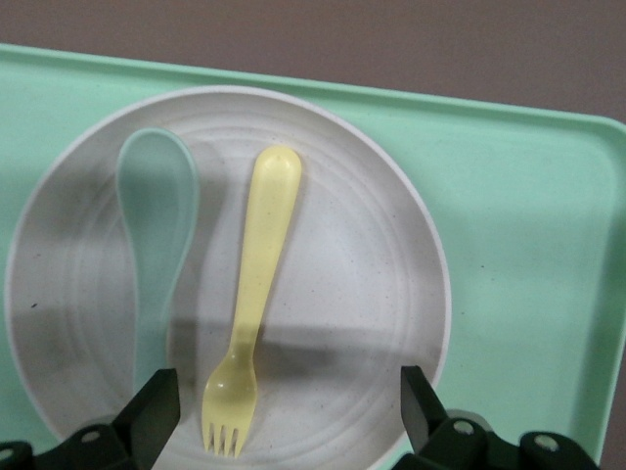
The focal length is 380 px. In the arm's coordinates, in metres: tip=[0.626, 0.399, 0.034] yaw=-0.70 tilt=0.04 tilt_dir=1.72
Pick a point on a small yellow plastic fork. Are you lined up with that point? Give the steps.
Small yellow plastic fork: pixel (229, 400)
Going straight down, the gripper lands at: (295, 348)
Gap right in the image ≈ -0.031 m
Gap up in the image ≈ -0.021 m
Image right, in the arm's axes = (cos(yaw), sin(yaw)) = (cos(-0.70), sin(-0.70)) = (0.765, -0.644)
Image up, in the arm's axes = (-sin(yaw), cos(yaw)) = (0.644, 0.765)
Move = gap right × image right + gap up × image up = -0.031 × (0.765, -0.644) + (-0.021) × (0.644, 0.765) = (-0.037, 0.004) m
New position = tip + move = (0.626, 0.399) + (-0.037, 0.004) = (0.589, 0.403) m
Length of the move = √((-0.037)² + 0.004²) = 0.037 m
Lined up (within 0.02 m)? 0.037 ≥ 0.02, so no
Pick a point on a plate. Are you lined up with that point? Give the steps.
Plate: pixel (357, 310)
Going straight down, the gripper lands at: (295, 348)
Gap right in the image ≈ 0.032 m
Gap up in the image ≈ 0.020 m
Image right, in the arm's axes = (cos(yaw), sin(yaw)) = (cos(-0.70), sin(-0.70)) = (0.765, -0.644)
Image up, in the arm's axes = (-sin(yaw), cos(yaw)) = (0.644, 0.765)
Move = gap right × image right + gap up × image up = 0.032 × (0.765, -0.644) + 0.020 × (0.644, 0.765) = (0.037, -0.005) m
New position = tip + move = (0.626, 0.399) + (0.037, -0.005) = (0.663, 0.394) m
Length of the move = √(0.037² + (-0.005)²) = 0.037 m
Lined up (within 0.02 m)? 0.037 ≥ 0.02, so no
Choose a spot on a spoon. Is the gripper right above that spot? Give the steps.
Spoon: pixel (157, 173)
Going straight down, the gripper lands at: (295, 348)
Gap right in the image ≈ -0.060 m
Gap up in the image ≈ 0.088 m
Image right, in the arm's axes = (cos(yaw), sin(yaw)) = (cos(-0.70), sin(-0.70)) = (0.765, -0.644)
Image up, in the arm's axes = (-sin(yaw), cos(yaw)) = (0.644, 0.765)
Move = gap right × image right + gap up × image up = -0.060 × (0.765, -0.644) + 0.088 × (0.644, 0.765) = (0.011, 0.106) m
New position = tip + move = (0.626, 0.399) + (0.011, 0.106) = (0.637, 0.505) m
Length of the move = √(0.011² + 0.106²) = 0.107 m
Lined up (within 0.02 m)? 0.107 ≥ 0.02, so no
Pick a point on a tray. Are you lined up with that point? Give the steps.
Tray: pixel (520, 186)
Going straight down, the gripper lands at: (295, 348)
Gap right in the image ≈ 0.113 m
Gap up in the image ≈ 0.082 m
Image right, in the arm's axes = (cos(yaw), sin(yaw)) = (cos(-0.70), sin(-0.70)) = (0.765, -0.644)
Image up, in the arm's axes = (-sin(yaw), cos(yaw)) = (0.644, 0.765)
Move = gap right × image right + gap up × image up = 0.113 × (0.765, -0.644) + 0.082 × (0.644, 0.765) = (0.139, -0.010) m
New position = tip + move = (0.626, 0.399) + (0.139, -0.010) = (0.765, 0.389) m
Length of the move = √(0.139² + (-0.010)²) = 0.139 m
Lined up (within 0.02 m)? 0.139 ≥ 0.02, so no
